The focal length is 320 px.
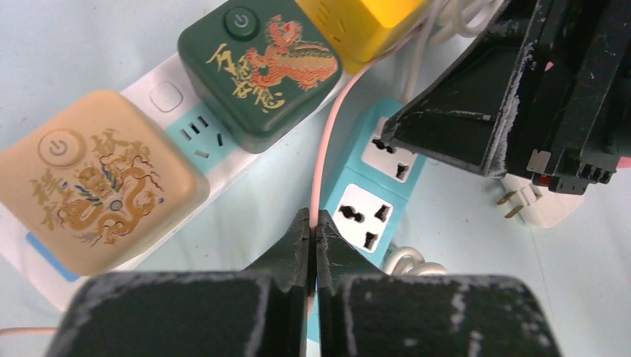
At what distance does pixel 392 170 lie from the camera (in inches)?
8.15

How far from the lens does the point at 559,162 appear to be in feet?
0.413

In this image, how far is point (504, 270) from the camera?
0.825ft

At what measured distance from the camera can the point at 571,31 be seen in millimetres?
121

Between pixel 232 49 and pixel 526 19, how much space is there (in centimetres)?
12.2

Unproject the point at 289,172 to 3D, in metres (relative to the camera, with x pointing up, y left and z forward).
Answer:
(0.005, 0.020, 0.223)

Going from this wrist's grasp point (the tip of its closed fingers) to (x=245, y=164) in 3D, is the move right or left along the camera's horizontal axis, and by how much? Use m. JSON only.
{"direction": "left", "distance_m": 0.041}

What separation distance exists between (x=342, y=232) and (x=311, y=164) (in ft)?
0.185

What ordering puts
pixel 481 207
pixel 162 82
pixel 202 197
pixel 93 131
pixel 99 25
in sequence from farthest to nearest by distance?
pixel 481 207
pixel 99 25
pixel 162 82
pixel 202 197
pixel 93 131

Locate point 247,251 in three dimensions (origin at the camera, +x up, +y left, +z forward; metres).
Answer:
(-0.048, 0.047, 0.212)

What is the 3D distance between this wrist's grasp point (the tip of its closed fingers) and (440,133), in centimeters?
7.9

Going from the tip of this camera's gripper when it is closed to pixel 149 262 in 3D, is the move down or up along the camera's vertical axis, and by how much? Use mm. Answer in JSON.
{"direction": "down", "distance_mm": 34}

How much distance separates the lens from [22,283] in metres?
0.184

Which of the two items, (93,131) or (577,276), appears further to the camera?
(577,276)

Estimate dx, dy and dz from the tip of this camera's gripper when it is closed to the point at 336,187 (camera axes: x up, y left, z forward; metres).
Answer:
(0.014, -0.013, 0.049)

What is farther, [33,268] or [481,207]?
[481,207]

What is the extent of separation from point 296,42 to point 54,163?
0.344ft

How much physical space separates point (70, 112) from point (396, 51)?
214mm

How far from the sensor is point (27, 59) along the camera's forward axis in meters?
0.196

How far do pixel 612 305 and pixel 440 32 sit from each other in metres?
0.270

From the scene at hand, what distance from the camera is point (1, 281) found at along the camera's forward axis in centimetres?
18.3

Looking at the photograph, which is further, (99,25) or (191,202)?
(99,25)

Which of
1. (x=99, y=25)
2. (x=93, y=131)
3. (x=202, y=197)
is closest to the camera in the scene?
(x=93, y=131)

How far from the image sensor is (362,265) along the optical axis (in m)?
0.083

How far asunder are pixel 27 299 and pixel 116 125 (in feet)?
0.468

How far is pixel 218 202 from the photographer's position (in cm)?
21.1

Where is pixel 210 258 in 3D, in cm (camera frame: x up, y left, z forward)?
(-5.2, 7.0, 20.7)
